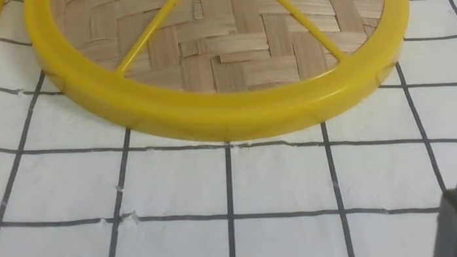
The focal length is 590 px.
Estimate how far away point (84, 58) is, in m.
0.303
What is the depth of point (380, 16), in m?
0.335
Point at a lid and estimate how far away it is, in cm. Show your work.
Location: (217, 14)
Opposite edges: (25, 20), (408, 20)
Span in the image = 408 − 25 = 383 px
Actual span ≈ 21.3 cm
Depth = focal length × actual span / span in the image = 590 × 21.3 / 383 = 32.8 cm
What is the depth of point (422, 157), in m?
0.284
